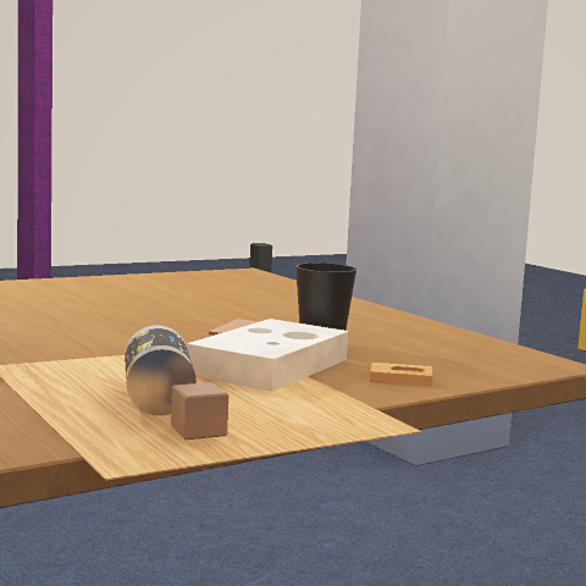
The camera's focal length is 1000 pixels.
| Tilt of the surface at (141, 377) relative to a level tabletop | 90° |
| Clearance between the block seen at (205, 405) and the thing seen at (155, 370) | 2.6 cm |
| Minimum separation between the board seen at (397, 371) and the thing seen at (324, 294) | 9.7 cm |
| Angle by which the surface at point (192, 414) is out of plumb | 0° |
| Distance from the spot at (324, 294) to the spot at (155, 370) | 30.4 cm |
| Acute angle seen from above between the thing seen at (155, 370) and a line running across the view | 80° |
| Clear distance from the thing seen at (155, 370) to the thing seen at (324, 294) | 19.2 cm |
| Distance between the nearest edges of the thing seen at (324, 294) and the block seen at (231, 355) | 1.8 cm |
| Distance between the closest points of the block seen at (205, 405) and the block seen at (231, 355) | 11.5 cm |
